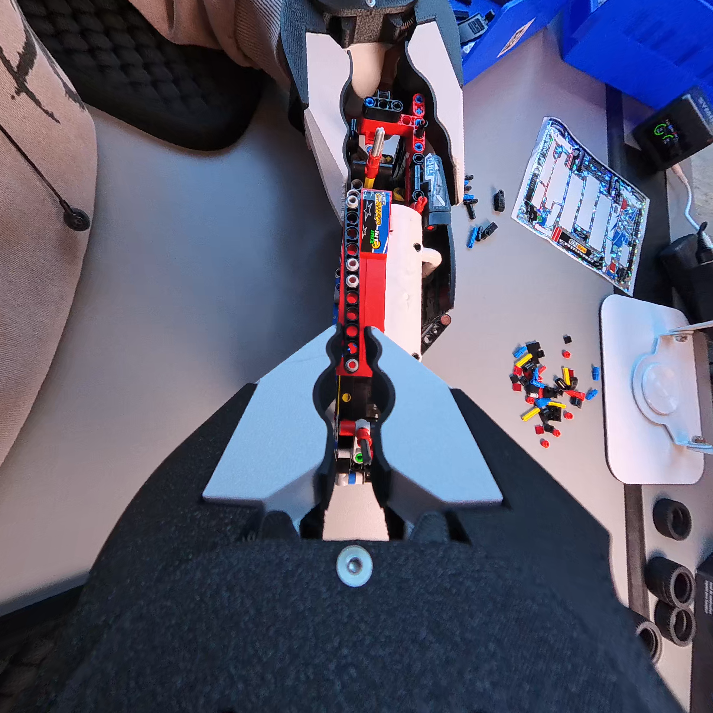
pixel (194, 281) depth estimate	0.24 metres
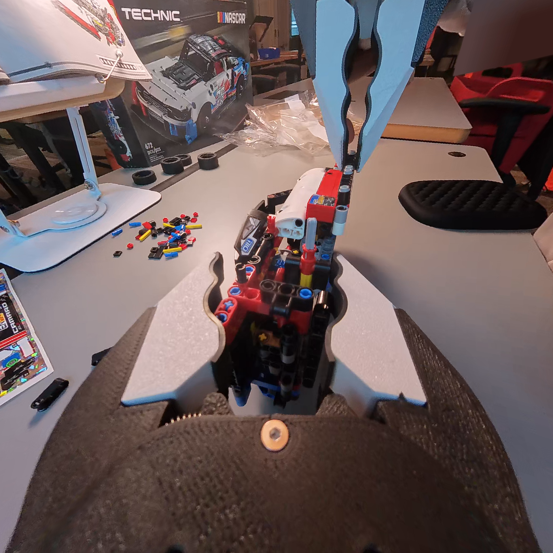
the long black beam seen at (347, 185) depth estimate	0.15 metres
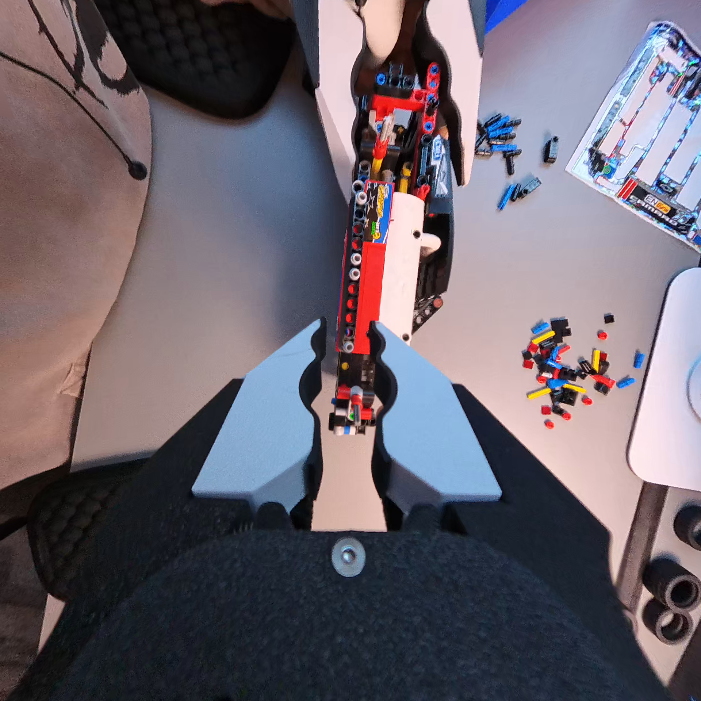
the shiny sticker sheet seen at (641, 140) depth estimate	0.29 metres
